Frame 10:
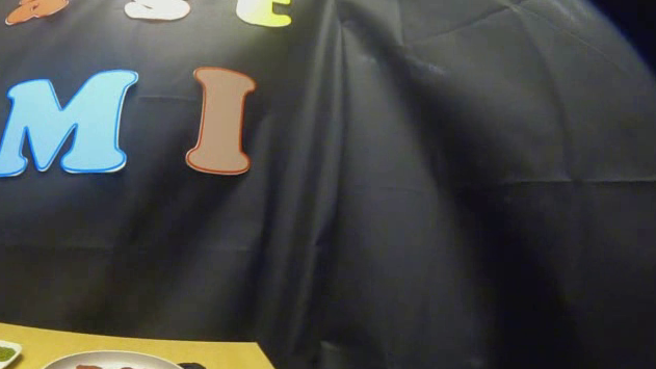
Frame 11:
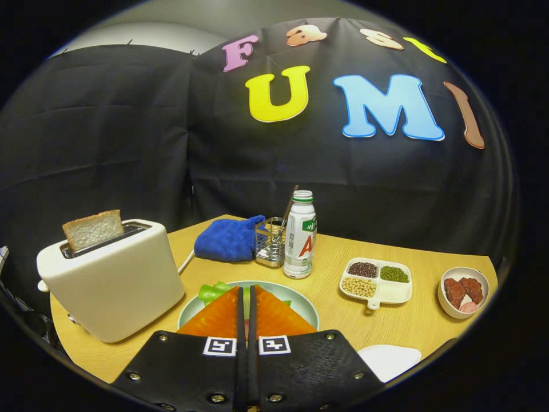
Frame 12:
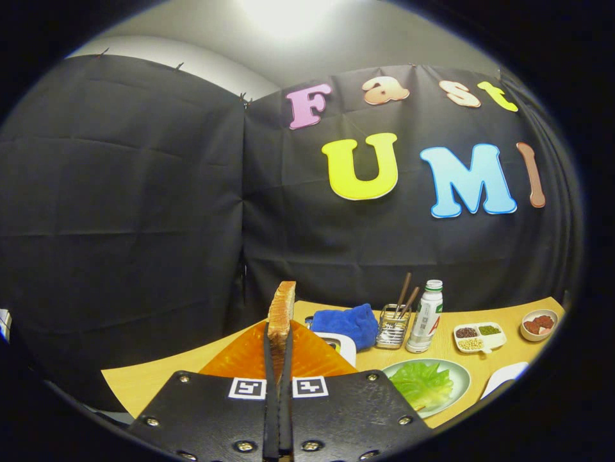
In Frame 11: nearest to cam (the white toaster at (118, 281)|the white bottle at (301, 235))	The white toaster.
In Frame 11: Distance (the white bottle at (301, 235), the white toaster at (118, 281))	12.4 inches.
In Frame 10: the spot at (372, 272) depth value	25.9 inches.
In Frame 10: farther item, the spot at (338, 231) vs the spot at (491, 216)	The spot at (338, 231).
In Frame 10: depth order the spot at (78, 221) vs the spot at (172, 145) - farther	The spot at (172, 145).
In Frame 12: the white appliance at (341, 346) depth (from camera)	8.7 inches.
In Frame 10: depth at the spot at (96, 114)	24.2 inches.
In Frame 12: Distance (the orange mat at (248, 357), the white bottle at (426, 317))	16.6 inches.
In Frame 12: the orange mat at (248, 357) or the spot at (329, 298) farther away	The spot at (329, 298).
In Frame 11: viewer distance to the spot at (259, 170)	30.1 inches.
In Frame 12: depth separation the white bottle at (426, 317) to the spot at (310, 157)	21.1 inches.
